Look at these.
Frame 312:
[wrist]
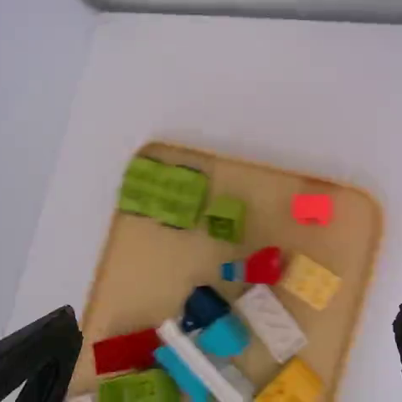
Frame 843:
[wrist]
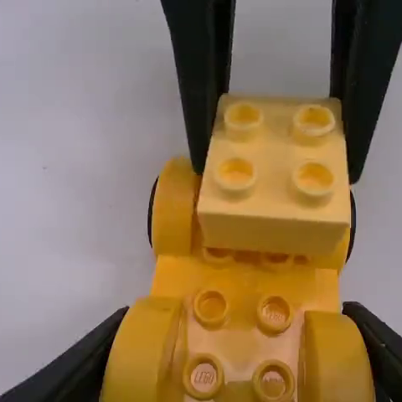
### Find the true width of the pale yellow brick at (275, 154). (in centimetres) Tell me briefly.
roughly 3.2 cm

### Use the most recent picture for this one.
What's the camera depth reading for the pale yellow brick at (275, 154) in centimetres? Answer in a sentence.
I'd say 7.7 cm.

